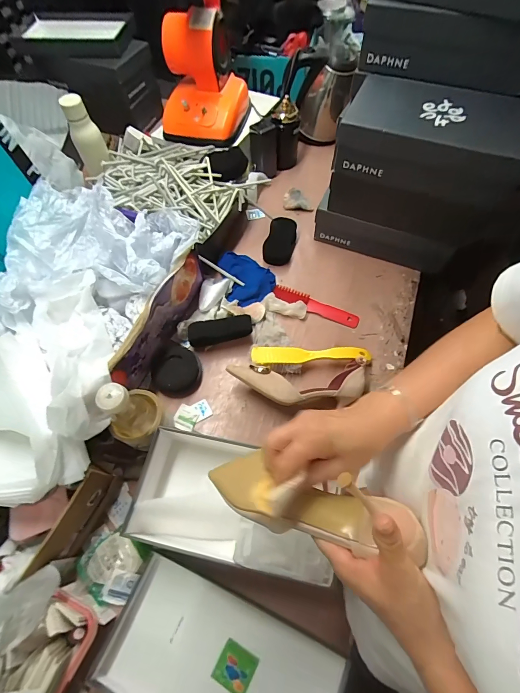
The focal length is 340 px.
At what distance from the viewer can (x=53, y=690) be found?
41.0 cm

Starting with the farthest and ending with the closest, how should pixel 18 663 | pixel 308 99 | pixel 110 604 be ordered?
pixel 308 99
pixel 110 604
pixel 18 663

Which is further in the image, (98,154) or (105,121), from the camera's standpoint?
(105,121)

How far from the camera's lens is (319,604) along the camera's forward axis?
0.486 meters

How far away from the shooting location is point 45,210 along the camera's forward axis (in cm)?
57.3

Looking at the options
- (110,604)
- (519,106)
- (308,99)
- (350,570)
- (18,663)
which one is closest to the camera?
(350,570)

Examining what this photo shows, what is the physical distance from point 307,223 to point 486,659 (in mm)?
810

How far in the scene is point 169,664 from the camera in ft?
1.499

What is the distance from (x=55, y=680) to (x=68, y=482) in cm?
23.2

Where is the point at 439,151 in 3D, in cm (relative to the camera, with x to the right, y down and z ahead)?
(28.2, -30.7, 52.9)

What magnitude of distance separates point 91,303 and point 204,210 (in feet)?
1.042

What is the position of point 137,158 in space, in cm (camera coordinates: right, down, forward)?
(-28.8, -44.2, 78.9)

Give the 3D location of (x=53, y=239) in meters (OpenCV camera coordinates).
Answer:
(-0.355, -0.183, 0.576)

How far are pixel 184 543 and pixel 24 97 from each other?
1.174 m

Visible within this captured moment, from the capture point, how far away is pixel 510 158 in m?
0.513

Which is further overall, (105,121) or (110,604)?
(105,121)

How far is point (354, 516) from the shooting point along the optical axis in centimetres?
31.0

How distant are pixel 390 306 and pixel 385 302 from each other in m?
0.012

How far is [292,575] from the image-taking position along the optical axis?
1.461 ft

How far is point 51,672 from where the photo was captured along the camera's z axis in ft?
1.366

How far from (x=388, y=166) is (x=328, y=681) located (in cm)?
78.0

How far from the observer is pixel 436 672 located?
0.249m
